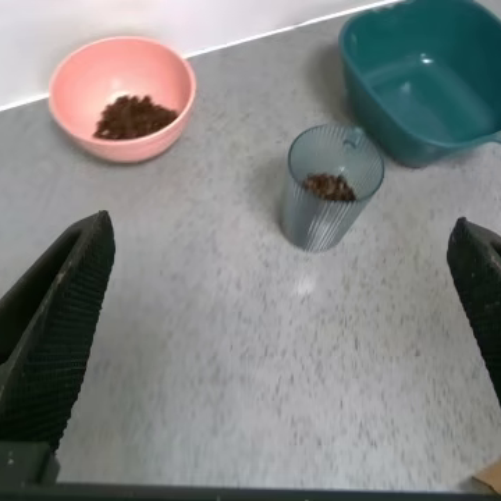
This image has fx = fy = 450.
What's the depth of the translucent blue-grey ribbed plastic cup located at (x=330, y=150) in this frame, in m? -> The camera is 0.417 metres from the translucent blue-grey ribbed plastic cup located at (x=330, y=150).
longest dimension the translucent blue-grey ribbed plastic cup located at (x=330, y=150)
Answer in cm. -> Around 12.1 centimetres, longest side.
